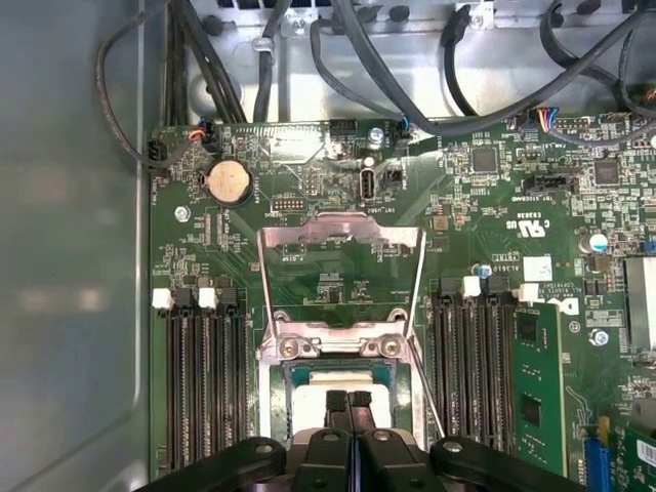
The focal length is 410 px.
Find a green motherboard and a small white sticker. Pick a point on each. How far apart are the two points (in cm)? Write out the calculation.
Green motherboard: at (504, 230), depth ≈ 19.2 cm
Small white sticker: at (538, 271), depth ≈ 19.0 cm
Offset in the image plane ≈ 2.5 cm
Depth offset = 19.2 - 19.0 = 0.2 cm
Distance = sqrt(offset in the image plane^2 + depth offset^2) = sqrt(2.5^2 + 0.2^2) = 2.5 cm
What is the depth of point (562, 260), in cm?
19.0
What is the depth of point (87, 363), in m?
0.149
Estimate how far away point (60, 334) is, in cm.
13.5
